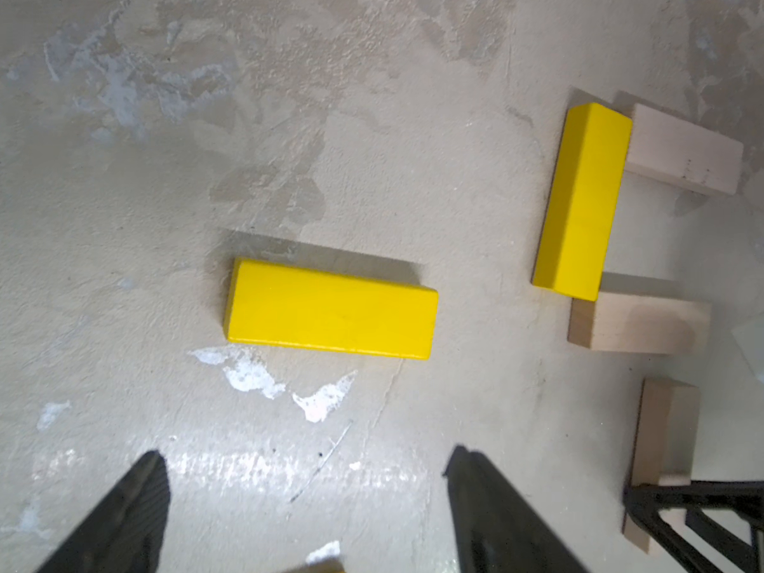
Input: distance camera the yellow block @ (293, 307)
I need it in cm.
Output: Approx. 17.1 centimeters.
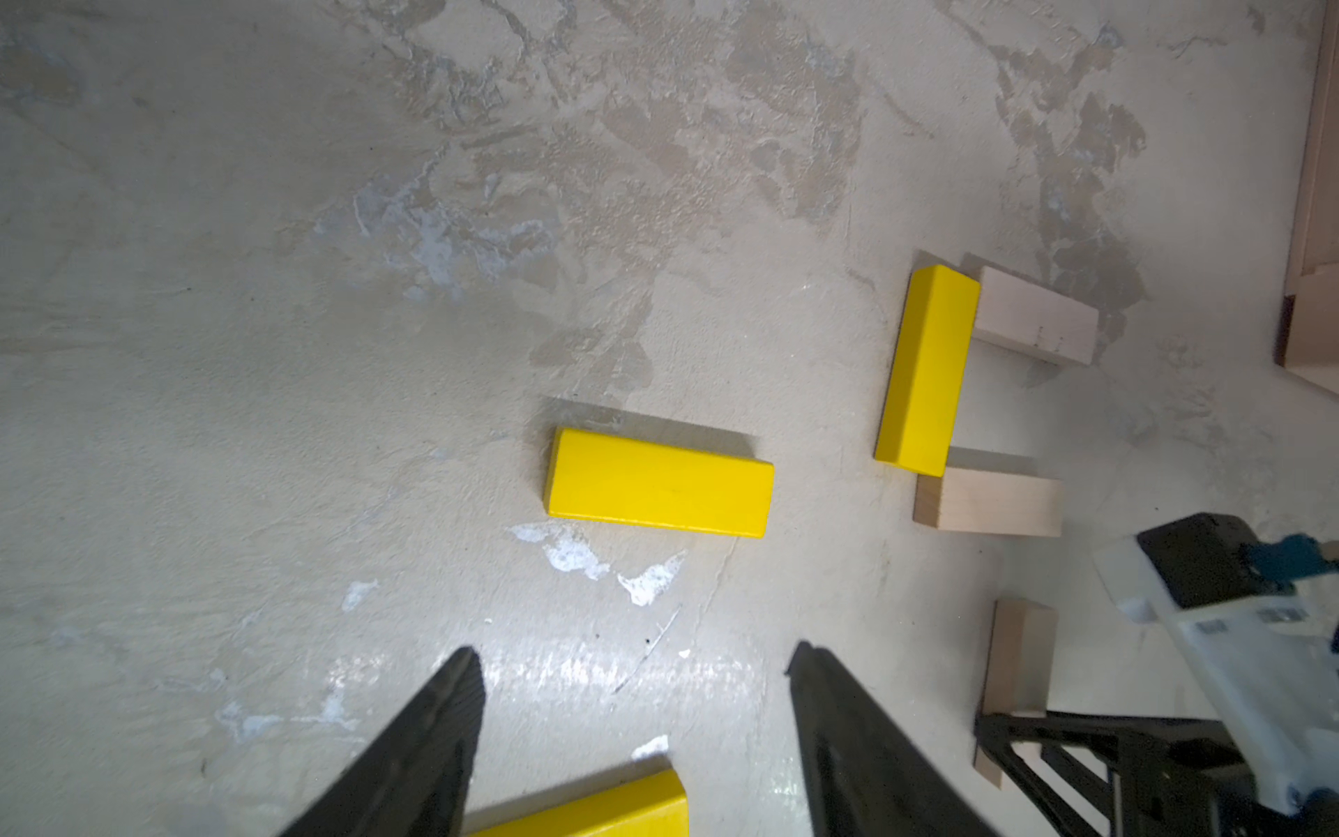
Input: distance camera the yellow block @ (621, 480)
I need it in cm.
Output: Approx. 17.6 centimeters.
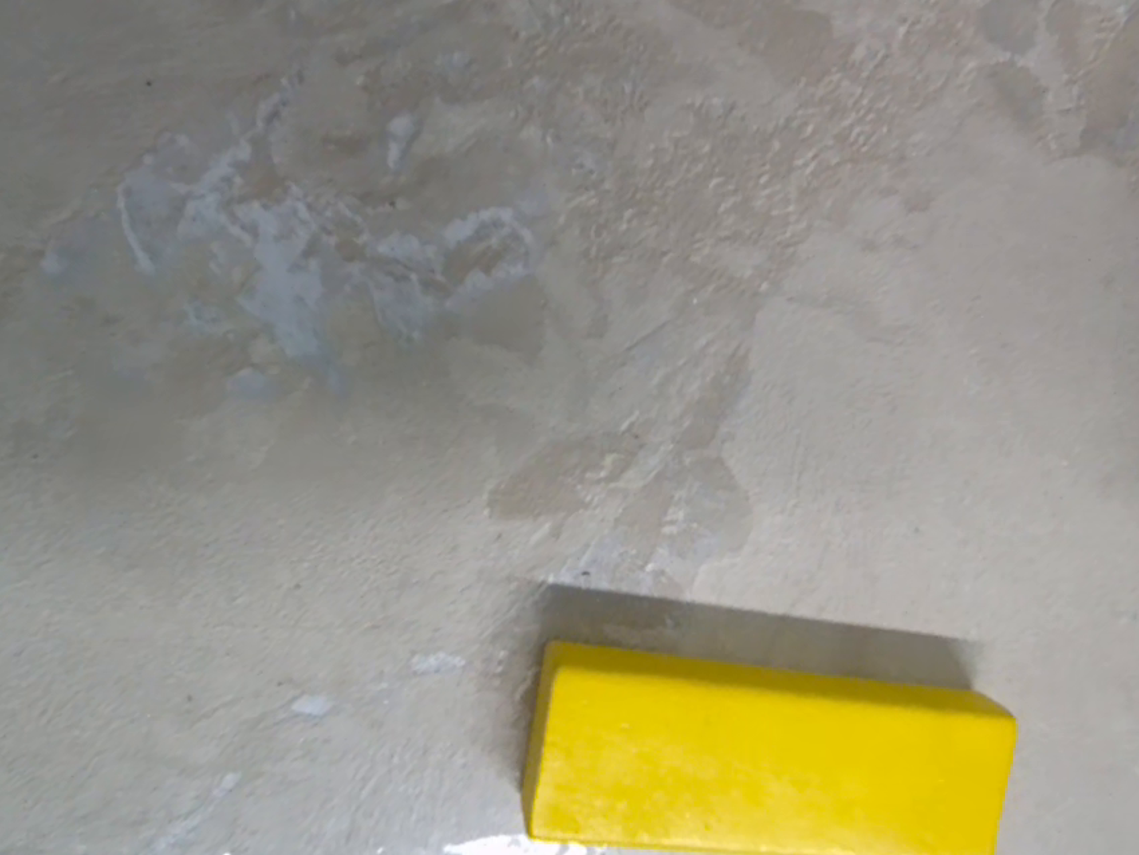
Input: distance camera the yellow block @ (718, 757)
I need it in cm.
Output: Approx. 16.2 centimeters.
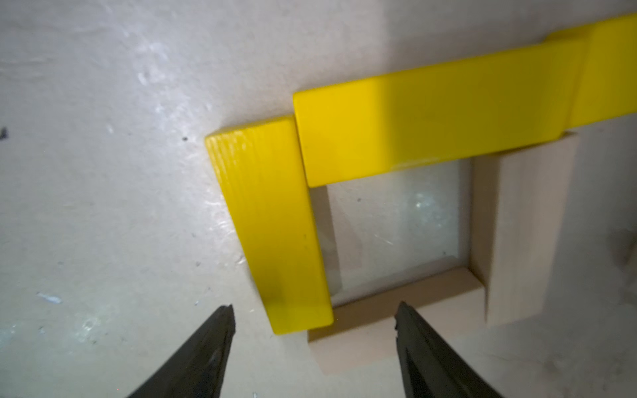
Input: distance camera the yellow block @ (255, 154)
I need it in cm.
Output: Approx. 7.6 centimeters.
